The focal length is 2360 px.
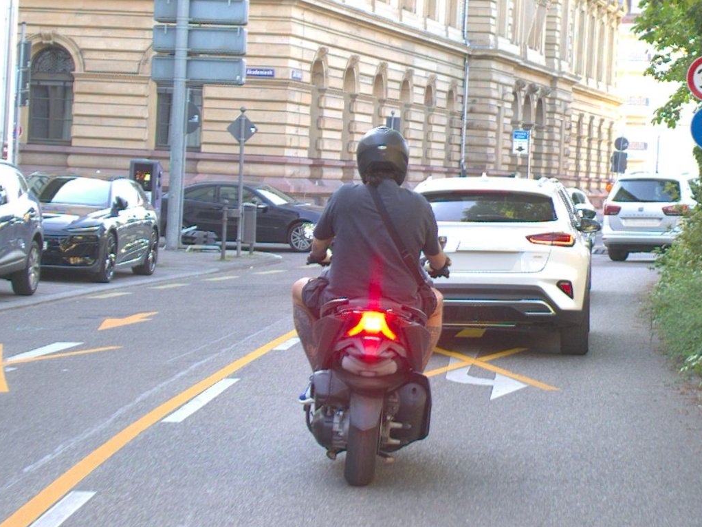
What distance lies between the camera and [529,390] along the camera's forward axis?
637 inches

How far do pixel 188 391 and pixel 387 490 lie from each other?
192 inches

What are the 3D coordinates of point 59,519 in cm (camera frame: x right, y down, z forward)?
(-124, 108, 1008)

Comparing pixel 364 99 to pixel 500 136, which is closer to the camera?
pixel 364 99

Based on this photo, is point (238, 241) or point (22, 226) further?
point (238, 241)

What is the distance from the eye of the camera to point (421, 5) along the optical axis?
68.7 metres

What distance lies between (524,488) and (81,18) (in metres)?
48.1

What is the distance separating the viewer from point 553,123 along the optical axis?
249 feet

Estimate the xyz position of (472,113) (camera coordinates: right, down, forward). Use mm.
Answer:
(4006, -4879, 77379)

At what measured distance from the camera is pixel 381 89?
64.2 m

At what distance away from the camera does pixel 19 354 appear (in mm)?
18829

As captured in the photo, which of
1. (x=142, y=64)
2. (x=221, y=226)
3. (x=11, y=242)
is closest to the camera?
(x=11, y=242)

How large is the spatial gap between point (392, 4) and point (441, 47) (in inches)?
259

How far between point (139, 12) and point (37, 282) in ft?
99.0

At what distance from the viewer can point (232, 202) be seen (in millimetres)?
48532

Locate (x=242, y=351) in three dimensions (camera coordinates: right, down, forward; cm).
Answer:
(-88, 70, 1910)

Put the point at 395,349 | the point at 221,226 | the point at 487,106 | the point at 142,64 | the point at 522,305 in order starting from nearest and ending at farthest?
the point at 395,349 → the point at 522,305 → the point at 221,226 → the point at 142,64 → the point at 487,106

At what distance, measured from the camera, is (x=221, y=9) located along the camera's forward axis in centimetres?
4399

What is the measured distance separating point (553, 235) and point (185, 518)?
362 inches

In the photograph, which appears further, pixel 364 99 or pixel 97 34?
pixel 364 99

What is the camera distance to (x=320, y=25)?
57684 mm

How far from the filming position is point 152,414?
14.2 metres

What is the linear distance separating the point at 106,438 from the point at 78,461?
0.99 metres
